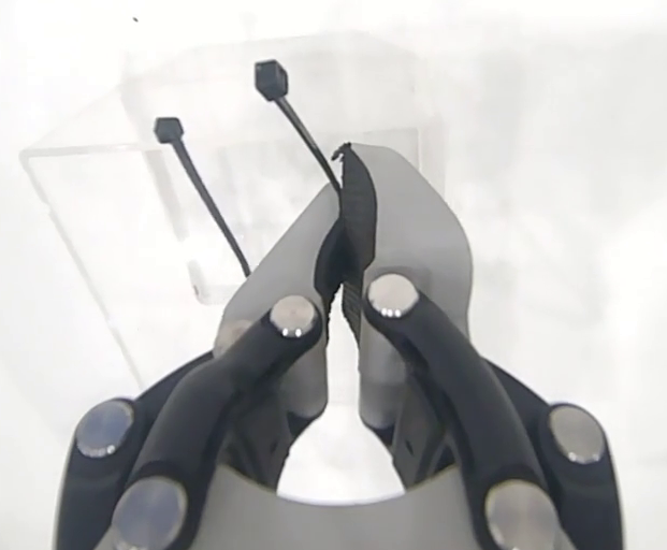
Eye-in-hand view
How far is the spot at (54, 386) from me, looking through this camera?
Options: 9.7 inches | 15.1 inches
9.7 inches
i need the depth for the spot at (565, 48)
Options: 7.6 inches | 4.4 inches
4.4 inches
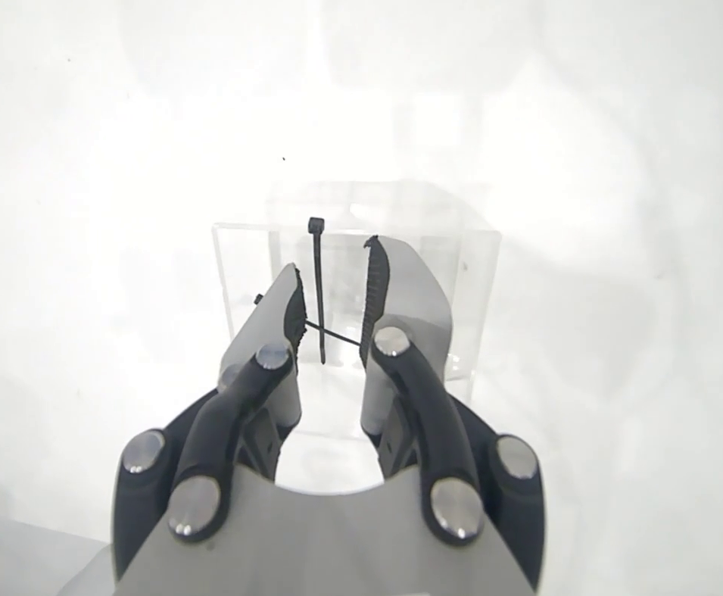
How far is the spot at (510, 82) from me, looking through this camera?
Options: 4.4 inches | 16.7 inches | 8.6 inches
4.4 inches
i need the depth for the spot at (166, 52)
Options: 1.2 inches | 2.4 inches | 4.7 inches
4.7 inches
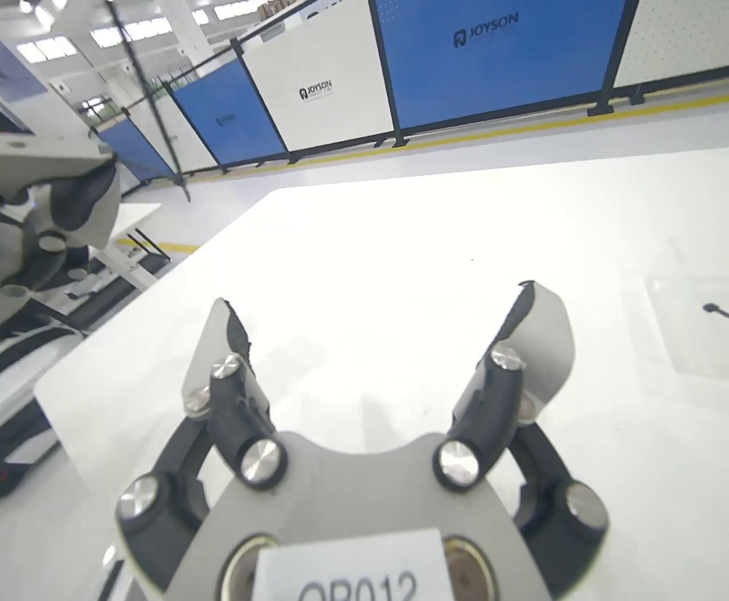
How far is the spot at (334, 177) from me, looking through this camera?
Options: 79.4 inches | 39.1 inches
79.4 inches
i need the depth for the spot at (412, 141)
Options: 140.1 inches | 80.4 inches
80.4 inches
